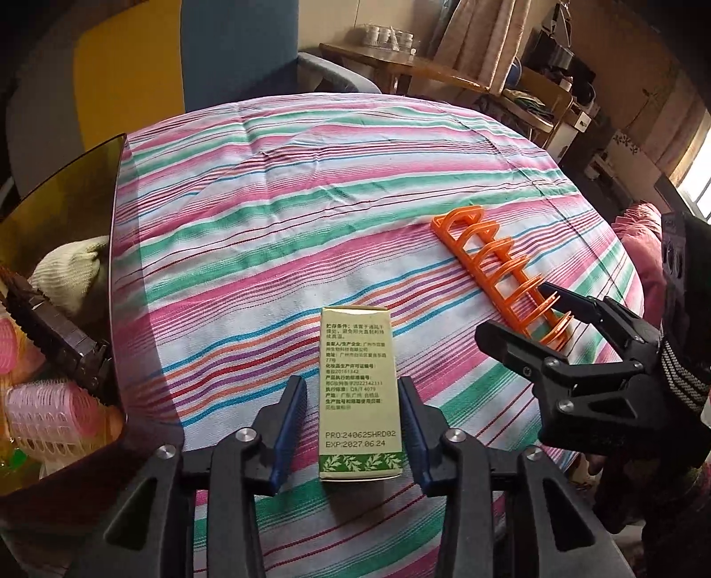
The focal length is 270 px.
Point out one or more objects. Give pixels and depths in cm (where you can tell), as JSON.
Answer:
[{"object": "open container", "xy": [57, 213]}, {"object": "striped tablecloth", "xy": [311, 200], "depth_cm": 19.8}, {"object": "green carton", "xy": [359, 391], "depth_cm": 9.9}]

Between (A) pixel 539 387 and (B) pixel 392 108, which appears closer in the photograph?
(A) pixel 539 387

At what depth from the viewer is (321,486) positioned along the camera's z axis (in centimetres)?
10.3

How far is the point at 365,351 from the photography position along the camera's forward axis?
10.7cm

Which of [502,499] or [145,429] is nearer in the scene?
[145,429]

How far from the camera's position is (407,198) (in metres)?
0.217

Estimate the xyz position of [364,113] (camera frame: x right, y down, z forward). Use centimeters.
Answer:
(2.1, -27.3, 30.6)

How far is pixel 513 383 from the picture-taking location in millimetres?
141

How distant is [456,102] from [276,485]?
1273 mm

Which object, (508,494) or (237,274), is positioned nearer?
(508,494)

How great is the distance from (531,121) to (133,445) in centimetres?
174.9

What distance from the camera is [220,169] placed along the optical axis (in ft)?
0.673

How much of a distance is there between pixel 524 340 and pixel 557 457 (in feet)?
0.321

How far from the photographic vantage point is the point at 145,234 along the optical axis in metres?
0.160

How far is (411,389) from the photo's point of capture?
0.103 m

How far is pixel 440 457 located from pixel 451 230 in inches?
7.09

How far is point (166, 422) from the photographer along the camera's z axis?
0.091 m

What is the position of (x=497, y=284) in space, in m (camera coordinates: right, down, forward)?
(0.108, -0.019, 0.179)
